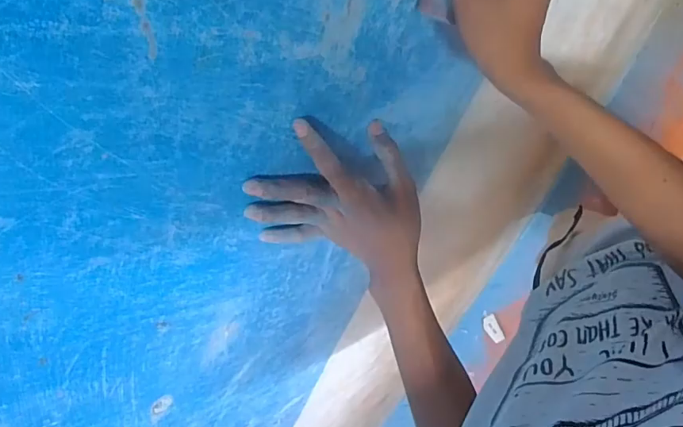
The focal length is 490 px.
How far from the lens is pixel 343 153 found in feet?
1.38

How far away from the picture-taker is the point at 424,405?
1.434ft

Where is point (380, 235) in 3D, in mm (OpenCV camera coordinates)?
(33, 19, 423)

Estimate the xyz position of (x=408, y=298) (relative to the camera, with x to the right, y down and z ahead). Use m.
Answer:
(0.058, 0.075, 0.426)

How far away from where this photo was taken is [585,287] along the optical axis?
42.4cm

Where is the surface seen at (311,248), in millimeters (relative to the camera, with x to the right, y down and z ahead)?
(-30, 34, 483)

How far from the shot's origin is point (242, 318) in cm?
46.3

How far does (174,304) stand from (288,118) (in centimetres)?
16.8

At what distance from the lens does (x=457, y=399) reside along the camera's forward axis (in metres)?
0.43

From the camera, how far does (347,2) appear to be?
0.30 m

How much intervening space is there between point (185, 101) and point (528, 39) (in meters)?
0.23

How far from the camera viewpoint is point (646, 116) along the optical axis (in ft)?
3.98

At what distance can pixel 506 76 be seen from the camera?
31.9cm

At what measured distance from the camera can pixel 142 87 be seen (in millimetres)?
232
